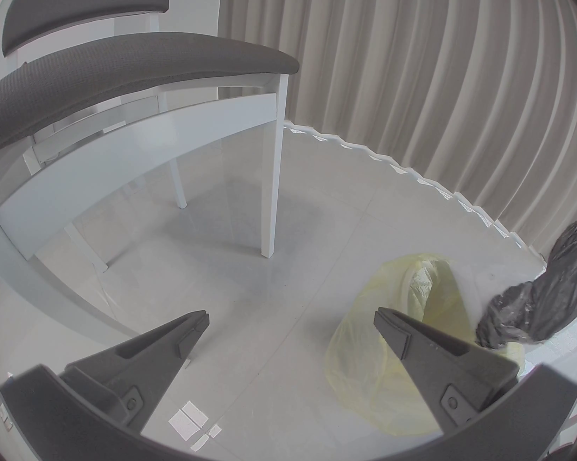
<question>Can you tell how far pixel <315, 318> is from the camera, in meters? Tell me briefly.</question>
<answer>Maybe 0.401 metres.</answer>
<question>Estimate the distance from the camera to pixel <133, 191>. I need it in meters. Tell me briefly.</question>
<answer>The camera is 0.635 metres from pixel <133, 191>.</answer>
<question>How far back from pixel <182, 304> is pixel <369, 152> along the optical axis, in meters? Tell me briefly.</question>
<answer>0.812 metres behind.</answer>
<question>hey which is further back, pixel <231, 152> or pixel <280, 266>
Tell me briefly.</question>
<answer>Pixel <231, 152> is further away.</answer>
<question>How far back from the lens is pixel <155, 222>, in meters? Tell me briefly.</question>
<answer>It's 0.539 metres away.</answer>
<question>How far is pixel <315, 318> to pixel <133, 191>, in meters? Tell me briefly.</question>
<answer>About 0.864 metres, straight-line.</answer>
